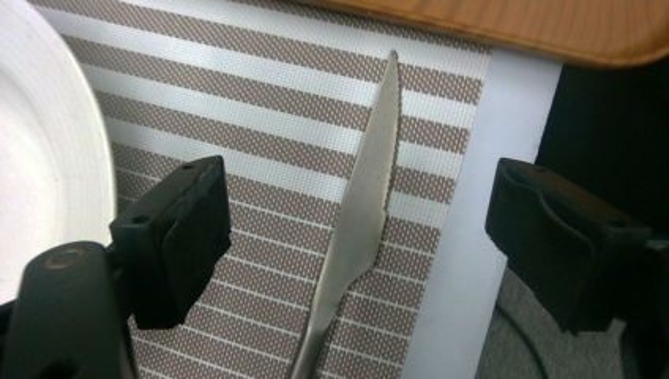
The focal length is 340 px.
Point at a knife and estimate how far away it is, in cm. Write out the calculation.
Pixel: (358, 213)
Opposite edges: (339, 213), (384, 227)
Apparent size = √((384 − 339)² + (227 − 213)²) = 47 px
True size ≈ 2.1 cm
Distance from the camera = focal length × true size ÷ apparent size = 340 × 2.1 ÷ 47 = 15.2 cm
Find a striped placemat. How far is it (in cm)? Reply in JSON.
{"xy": [276, 158], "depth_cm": 16.1}
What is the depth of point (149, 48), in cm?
16.7
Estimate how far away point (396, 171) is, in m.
0.156
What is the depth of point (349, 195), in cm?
15.7
